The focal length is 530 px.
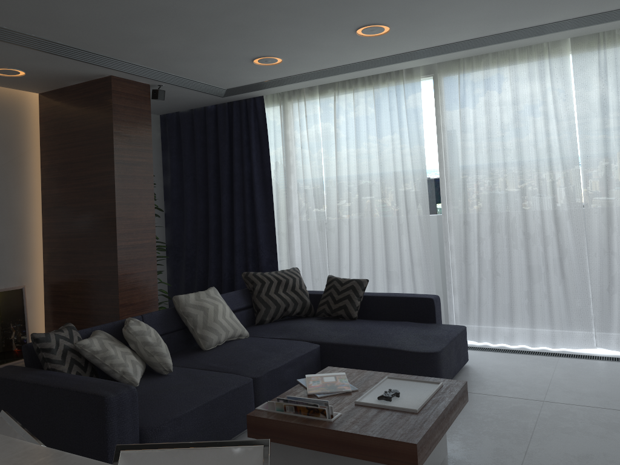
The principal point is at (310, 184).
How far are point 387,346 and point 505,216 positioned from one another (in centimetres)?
174

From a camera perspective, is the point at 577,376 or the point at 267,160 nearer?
the point at 577,376

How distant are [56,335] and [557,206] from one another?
379 centimetres

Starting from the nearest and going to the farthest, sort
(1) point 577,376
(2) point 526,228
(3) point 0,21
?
(3) point 0,21 → (1) point 577,376 → (2) point 526,228

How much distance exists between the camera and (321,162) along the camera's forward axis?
18.4 ft

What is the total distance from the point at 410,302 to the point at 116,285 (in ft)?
8.30

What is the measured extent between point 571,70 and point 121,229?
4.15m

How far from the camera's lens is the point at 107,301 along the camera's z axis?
15.4ft

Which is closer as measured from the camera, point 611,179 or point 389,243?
point 611,179

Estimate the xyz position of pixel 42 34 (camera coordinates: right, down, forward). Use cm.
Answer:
(-183, -103, 364)

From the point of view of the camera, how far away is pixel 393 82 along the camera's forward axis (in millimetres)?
5249

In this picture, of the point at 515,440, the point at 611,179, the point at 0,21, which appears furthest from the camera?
the point at 611,179

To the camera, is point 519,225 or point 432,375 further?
point 519,225

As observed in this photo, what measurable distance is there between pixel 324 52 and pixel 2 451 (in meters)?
3.73

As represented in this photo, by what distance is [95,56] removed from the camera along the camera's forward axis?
4157 millimetres

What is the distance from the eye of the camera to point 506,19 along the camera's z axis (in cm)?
384

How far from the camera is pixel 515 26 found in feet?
13.2

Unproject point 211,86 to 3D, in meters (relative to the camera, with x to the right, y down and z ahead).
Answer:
(-0.98, -0.98, 5.34)

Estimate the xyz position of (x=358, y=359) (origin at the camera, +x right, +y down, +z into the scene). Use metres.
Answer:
(0.34, 1.22, 3.74)

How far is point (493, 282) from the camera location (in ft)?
15.3

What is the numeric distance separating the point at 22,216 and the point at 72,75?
4.96ft

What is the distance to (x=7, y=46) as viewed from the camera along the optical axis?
12.6 feet

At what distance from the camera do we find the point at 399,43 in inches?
169
